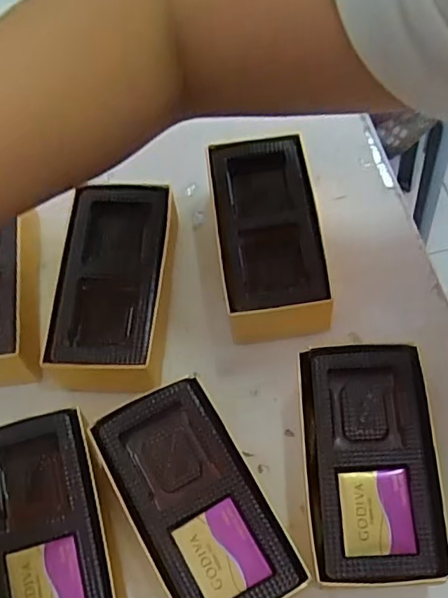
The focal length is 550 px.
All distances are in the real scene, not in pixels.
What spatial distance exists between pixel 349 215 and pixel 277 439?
0.154 m

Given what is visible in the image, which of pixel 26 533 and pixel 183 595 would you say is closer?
pixel 183 595

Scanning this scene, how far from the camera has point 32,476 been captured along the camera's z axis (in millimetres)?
261

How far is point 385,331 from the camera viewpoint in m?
0.315

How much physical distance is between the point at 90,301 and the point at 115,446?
0.284 ft

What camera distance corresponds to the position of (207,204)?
1.215 feet

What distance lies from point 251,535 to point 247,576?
0.70 inches

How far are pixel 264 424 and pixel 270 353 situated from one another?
0.042 m

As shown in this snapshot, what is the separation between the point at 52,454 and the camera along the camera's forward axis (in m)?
0.262

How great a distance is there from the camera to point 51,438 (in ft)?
0.869

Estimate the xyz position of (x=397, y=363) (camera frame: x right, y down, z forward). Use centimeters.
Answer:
(8.6, 3.5, 26.8)

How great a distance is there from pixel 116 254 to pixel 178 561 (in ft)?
0.569

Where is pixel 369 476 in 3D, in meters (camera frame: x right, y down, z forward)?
(0.067, 0.082, 0.238)

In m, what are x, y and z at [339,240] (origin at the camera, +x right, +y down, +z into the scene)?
(0.071, -0.029, 0.355)

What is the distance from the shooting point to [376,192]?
0.370 meters

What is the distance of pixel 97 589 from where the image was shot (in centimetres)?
22.2

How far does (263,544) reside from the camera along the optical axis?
22.4cm

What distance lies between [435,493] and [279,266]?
14.4cm

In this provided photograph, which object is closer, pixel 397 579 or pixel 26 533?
pixel 397 579

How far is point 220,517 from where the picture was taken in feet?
0.755
